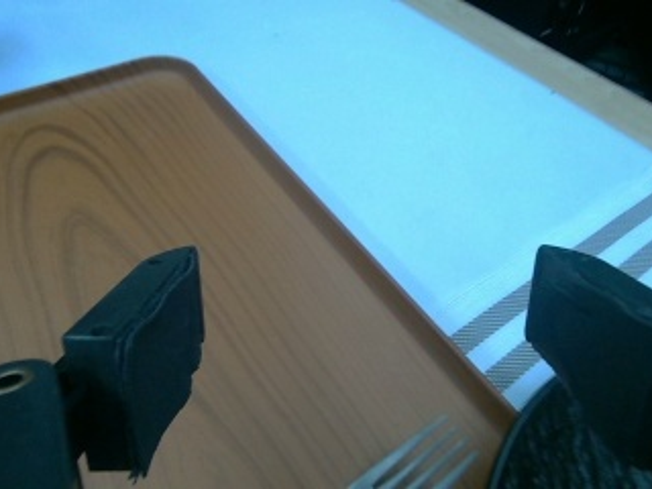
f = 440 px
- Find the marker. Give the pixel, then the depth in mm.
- I can't spot any marker.
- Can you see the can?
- Nope.
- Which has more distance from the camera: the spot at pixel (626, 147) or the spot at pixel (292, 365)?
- My answer is the spot at pixel (626, 147).
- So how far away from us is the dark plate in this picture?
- About 162 millimetres.
